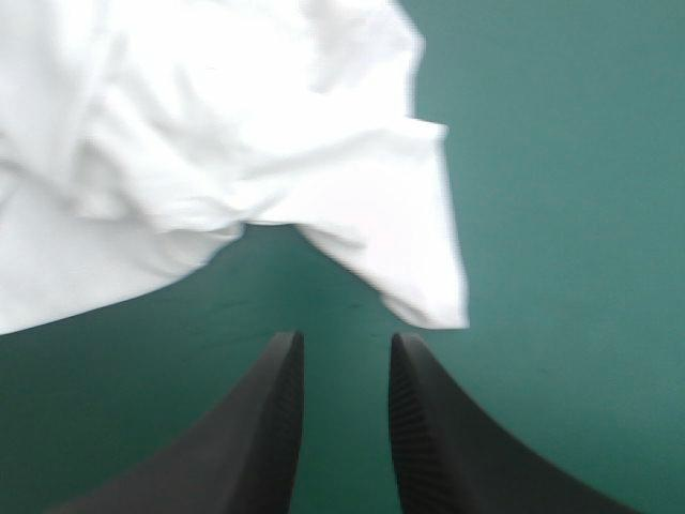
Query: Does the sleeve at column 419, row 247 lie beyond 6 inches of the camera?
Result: Yep.
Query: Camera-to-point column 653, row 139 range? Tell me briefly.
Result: 10.8 inches, roughly.
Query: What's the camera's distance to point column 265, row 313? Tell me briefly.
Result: Somewhere near 10.5 inches.
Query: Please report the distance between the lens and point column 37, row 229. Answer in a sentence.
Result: Its depth is about 10.1 inches.
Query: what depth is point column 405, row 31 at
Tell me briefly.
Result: Somewhere near 10.2 inches.
